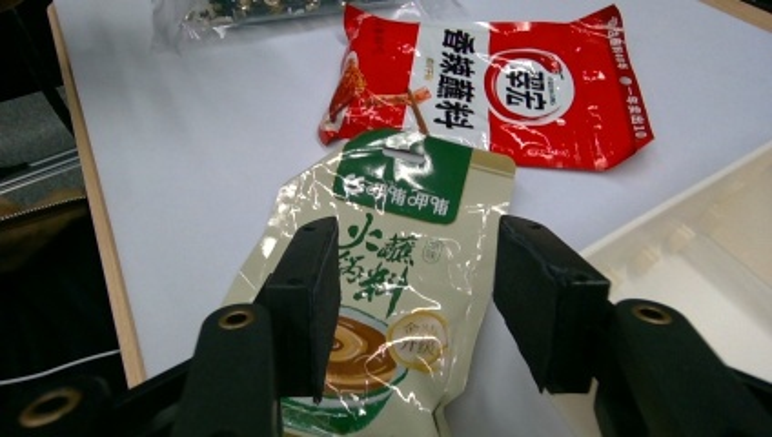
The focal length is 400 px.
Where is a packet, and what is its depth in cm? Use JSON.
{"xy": [523, 86], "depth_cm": 29.0}
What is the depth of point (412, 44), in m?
0.302
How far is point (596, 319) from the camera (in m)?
0.071
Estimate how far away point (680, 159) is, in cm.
25.0
